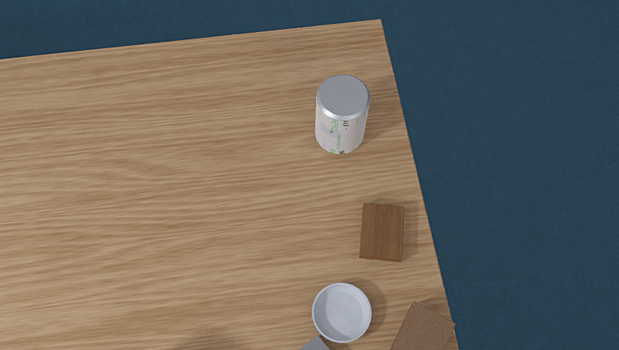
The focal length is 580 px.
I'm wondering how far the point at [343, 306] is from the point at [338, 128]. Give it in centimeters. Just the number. 24.2
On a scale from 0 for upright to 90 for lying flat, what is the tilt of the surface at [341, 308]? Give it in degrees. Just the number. 90
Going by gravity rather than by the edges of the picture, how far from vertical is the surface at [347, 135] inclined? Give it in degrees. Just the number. 0
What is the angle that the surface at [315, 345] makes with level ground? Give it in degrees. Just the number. 0
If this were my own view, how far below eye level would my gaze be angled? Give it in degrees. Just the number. 65
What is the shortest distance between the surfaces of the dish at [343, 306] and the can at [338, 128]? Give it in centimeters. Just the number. 19.9
